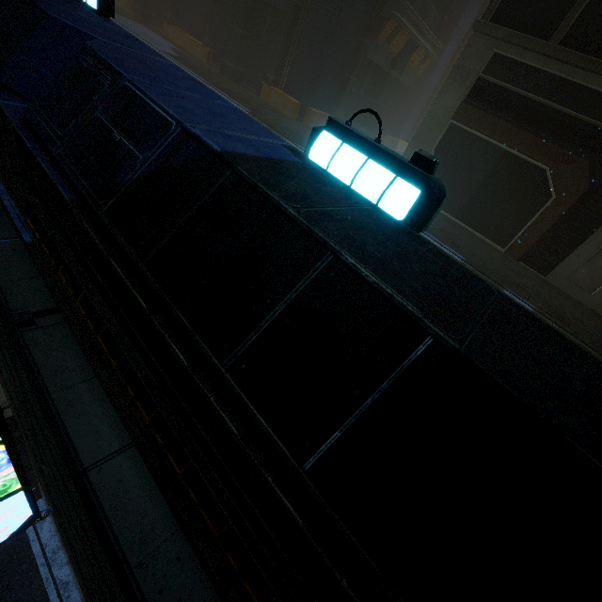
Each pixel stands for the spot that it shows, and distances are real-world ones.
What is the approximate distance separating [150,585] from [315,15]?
21.4m

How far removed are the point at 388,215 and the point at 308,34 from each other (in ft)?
62.6

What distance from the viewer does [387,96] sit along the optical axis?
19984 millimetres

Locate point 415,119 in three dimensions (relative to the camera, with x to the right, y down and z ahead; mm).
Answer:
(9996, -15838, 26328)

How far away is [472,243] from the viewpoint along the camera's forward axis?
11.8 meters

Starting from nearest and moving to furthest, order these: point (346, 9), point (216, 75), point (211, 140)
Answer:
point (211, 140), point (346, 9), point (216, 75)

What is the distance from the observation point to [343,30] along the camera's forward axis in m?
15.6

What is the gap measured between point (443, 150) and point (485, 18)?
4537mm

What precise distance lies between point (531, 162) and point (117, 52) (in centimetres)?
1390

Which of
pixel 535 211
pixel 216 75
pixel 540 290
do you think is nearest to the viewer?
pixel 540 290

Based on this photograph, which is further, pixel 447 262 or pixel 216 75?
pixel 216 75

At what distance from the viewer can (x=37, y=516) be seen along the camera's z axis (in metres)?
6.61

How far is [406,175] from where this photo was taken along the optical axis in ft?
7.47

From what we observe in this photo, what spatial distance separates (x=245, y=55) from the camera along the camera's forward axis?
18453mm

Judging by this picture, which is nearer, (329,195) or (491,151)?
(329,195)

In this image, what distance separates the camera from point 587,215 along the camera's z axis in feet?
35.9

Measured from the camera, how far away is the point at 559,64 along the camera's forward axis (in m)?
10.5

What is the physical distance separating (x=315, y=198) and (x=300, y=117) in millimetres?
18503

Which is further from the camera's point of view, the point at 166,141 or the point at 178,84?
the point at 178,84

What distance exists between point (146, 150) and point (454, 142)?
14.5 metres

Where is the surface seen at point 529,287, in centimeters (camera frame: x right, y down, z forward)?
(776, -46, 1023)

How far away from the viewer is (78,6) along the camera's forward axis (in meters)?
4.45

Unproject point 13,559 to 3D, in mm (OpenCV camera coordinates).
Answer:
(-9047, 8129, 9477)
